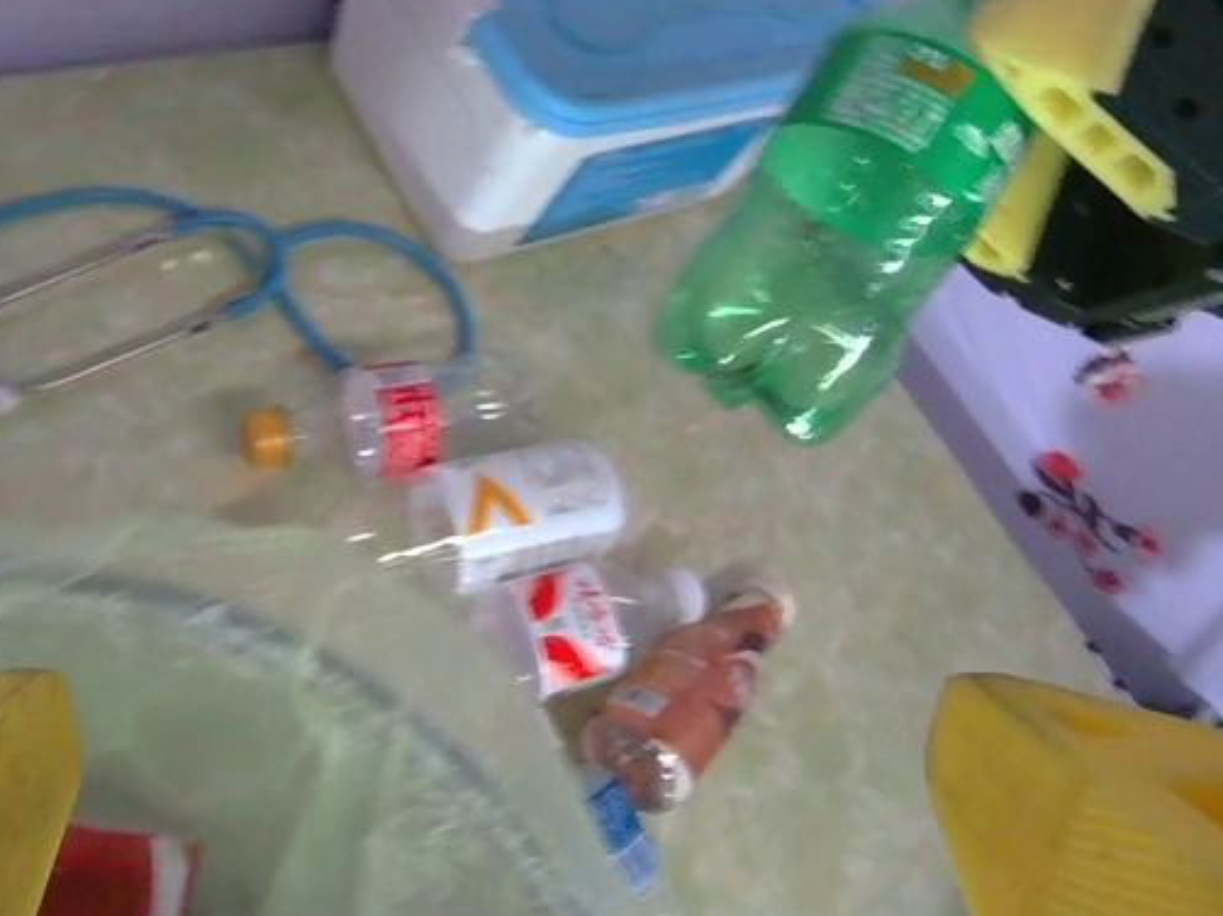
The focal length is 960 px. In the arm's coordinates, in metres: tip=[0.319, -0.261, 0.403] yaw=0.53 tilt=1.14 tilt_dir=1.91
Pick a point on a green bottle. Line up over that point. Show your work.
Green bottle: at (875, 179)
Going straight down, the gripper lands at: (180, 881)
Offset right in the picture ≈ 0.115 m
Offset up in the picture ≈ 0.143 m
Picture right, in the arm's axes = (cos(yaw), sin(yaw)) = (cos(0.53), sin(0.53)) = (0.863, 0.506)
Picture up, in the arm's axes = (-sin(yaw), cos(yaw)) = (-0.506, 0.863)
Move = offset right × picture right + offset up × picture up = 0.115 × (0.863, 0.506) + 0.143 × (-0.506, 0.863) = (0.027, 0.182) m
Target = tip + move = (0.319, -0.261) + (0.027, 0.182) = (0.346, -0.079) m
Distance to move = √(0.027² + 0.182²) = 0.184 m
Lined up before moving (within 0.02 m)? 0.184 ≥ 0.02, so no
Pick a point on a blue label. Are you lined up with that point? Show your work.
Blue label: at (649, 866)
Going straight down, the gripper lands at: (180, 881)
Offset right in the picture ≈ 0.208 m
Offset up in the picture ≈ 0.021 m
Picture right, in the arm's axes = (cos(yaw), sin(yaw)) = (cos(0.53), sin(0.53)) = (0.863, 0.506)
Picture up, in the arm's axes = (-sin(yaw), cos(yaw)) = (-0.506, 0.863)
Move = offset right × picture right + offset up × picture up = 0.208 × (0.863, 0.506) + 0.021 × (-0.506, 0.863) = (0.169, 0.123) m
Target = tip + move = (0.319, -0.261) + (0.169, 0.123) = (0.488, -0.138) m
Distance to move = √(0.169² + 0.123²) = 0.209 m
Lined up (within 0.02 m)? 0.209 ≥ 0.02, so no
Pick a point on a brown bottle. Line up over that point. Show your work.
Brown bottle: at (666, 719)
Going straight down, the gripper lands at: (180, 881)
Offset right in the picture ≈ 0.220 m
Offset up in the picture ≈ 0.084 m
Picture right, in the arm's axes = (cos(yaw), sin(yaw)) = (cos(0.53), sin(0.53)) = (0.863, 0.506)
Picture up, in the arm's axes = (-sin(yaw), cos(yaw)) = (-0.506, 0.863)
Move = offset right × picture right + offset up × picture up = 0.220 × (0.863, 0.506) + 0.084 × (-0.506, 0.863) = (0.147, 0.184) m
Target = tip + move = (0.319, -0.261) + (0.147, 0.184) = (0.466, -0.077) m
Distance to move = √(0.147² + 0.184²) = 0.236 m
Lined up before moving (within 0.02 m)? 0.236 ≥ 0.02, so no
